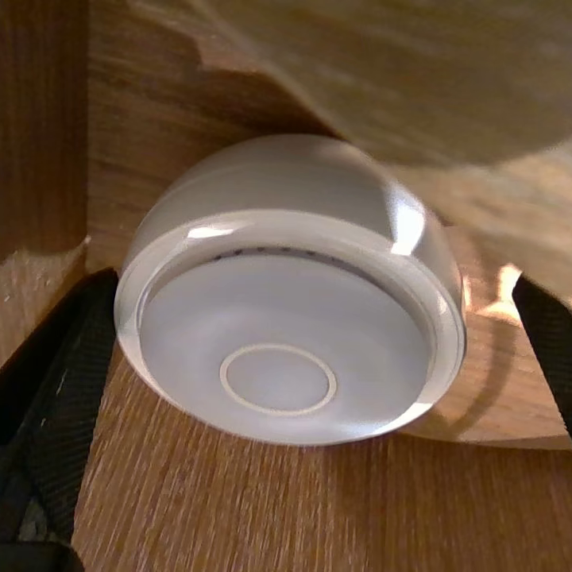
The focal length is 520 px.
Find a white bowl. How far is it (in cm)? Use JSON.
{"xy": [287, 311], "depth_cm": 9.3}
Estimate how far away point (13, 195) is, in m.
0.119
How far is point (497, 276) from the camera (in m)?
0.158
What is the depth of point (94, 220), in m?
0.171
